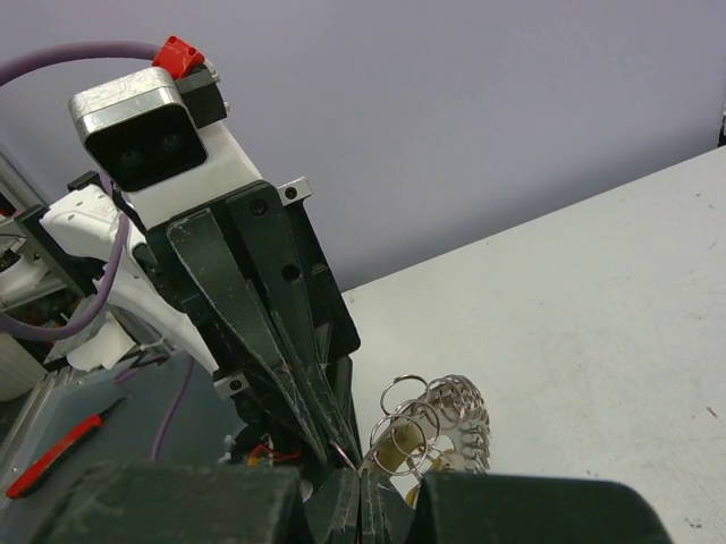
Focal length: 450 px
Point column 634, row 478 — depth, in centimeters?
39.2 cm.
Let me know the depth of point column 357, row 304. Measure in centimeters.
71.2 cm.
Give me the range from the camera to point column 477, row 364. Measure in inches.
21.4 in.
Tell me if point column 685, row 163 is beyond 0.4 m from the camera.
Yes.
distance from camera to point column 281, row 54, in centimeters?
58.0 cm.
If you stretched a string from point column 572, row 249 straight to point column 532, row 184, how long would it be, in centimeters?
16.4 cm.
